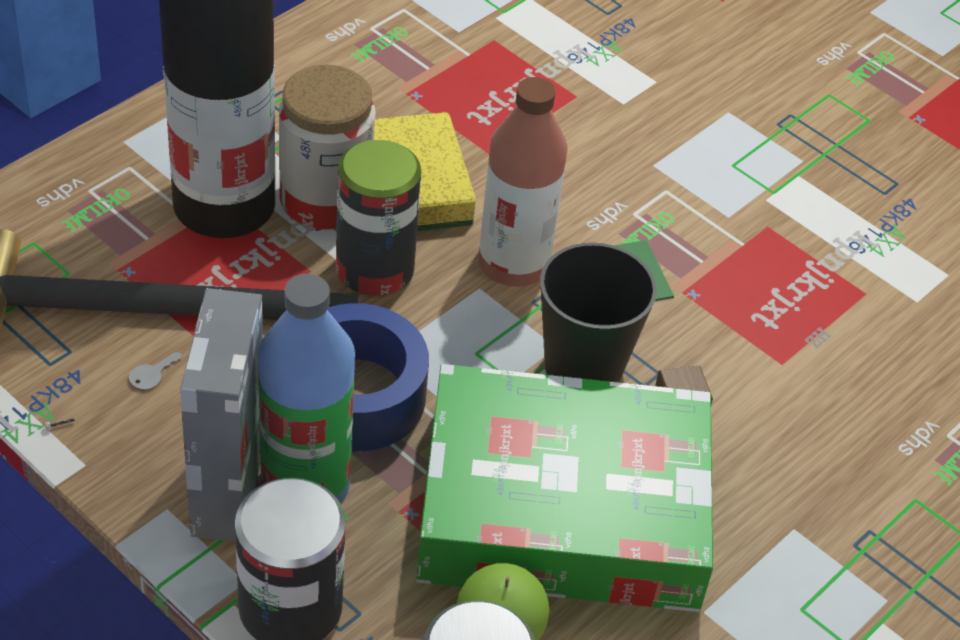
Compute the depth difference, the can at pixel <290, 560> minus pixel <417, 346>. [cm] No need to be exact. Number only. -21
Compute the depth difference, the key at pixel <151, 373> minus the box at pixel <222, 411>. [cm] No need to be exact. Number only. 21
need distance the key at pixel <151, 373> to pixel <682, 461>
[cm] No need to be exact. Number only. 42
